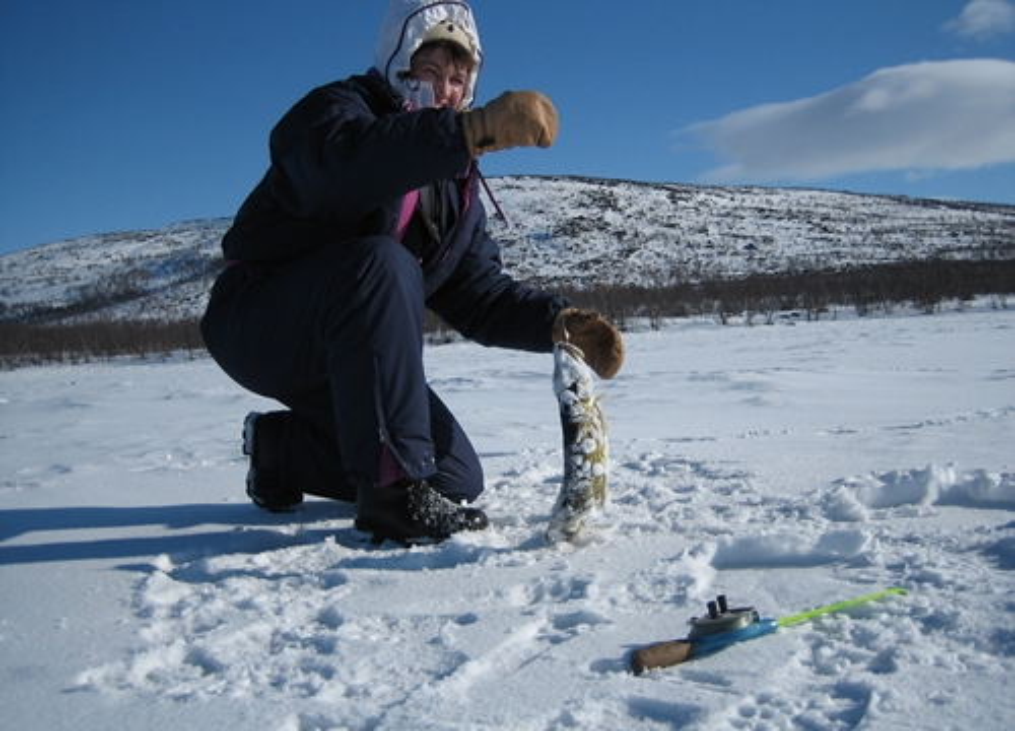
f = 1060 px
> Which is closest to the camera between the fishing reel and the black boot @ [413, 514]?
fishing reel
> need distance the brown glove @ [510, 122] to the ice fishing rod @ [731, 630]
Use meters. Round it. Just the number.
1.0
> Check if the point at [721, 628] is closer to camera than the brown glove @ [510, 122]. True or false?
true
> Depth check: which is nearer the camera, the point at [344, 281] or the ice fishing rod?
ice fishing rod
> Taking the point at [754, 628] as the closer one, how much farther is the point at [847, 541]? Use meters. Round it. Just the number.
0.3
